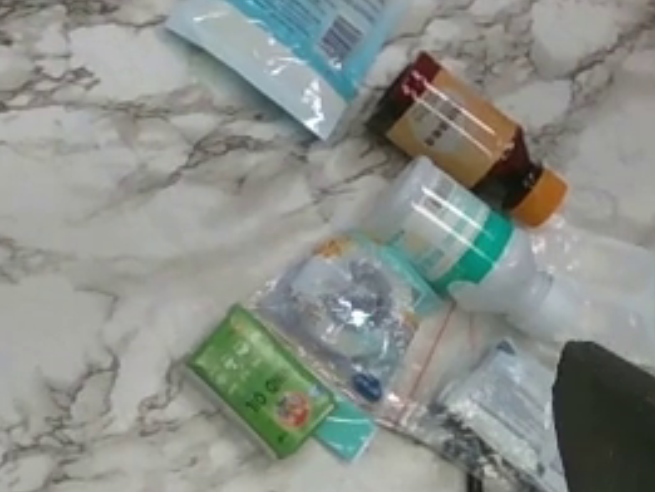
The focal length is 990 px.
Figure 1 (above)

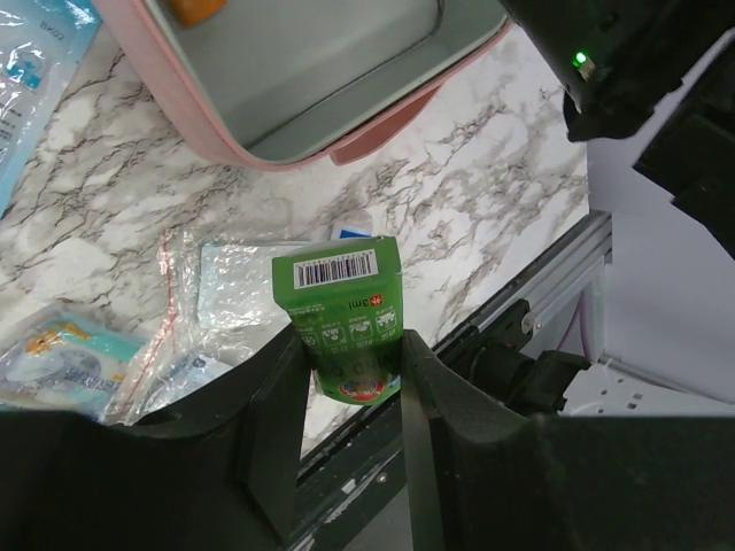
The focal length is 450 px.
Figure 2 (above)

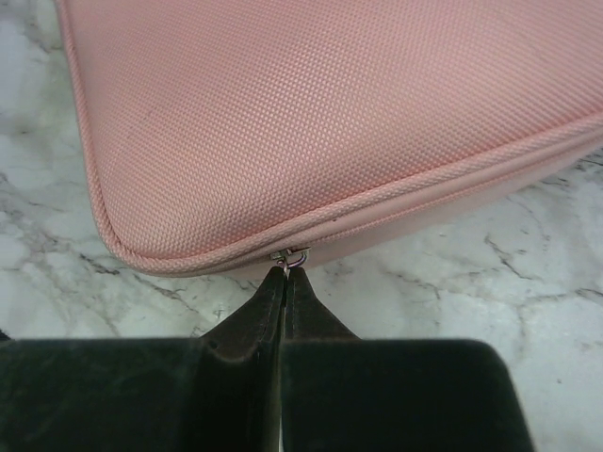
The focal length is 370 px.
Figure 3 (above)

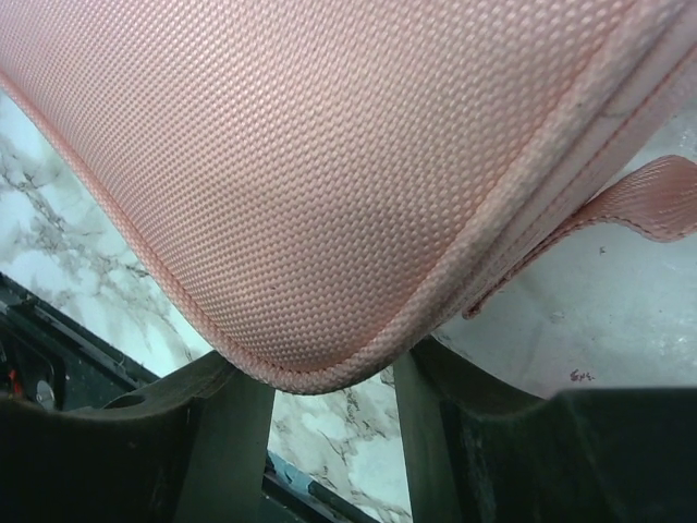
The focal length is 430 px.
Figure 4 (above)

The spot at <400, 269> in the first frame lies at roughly 17.4 inches from the camera.
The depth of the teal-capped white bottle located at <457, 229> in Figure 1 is 17.3 inches.
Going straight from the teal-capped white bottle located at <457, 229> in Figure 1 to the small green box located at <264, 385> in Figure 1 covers 4.4 inches.
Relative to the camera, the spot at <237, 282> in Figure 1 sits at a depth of 17.2 inches.
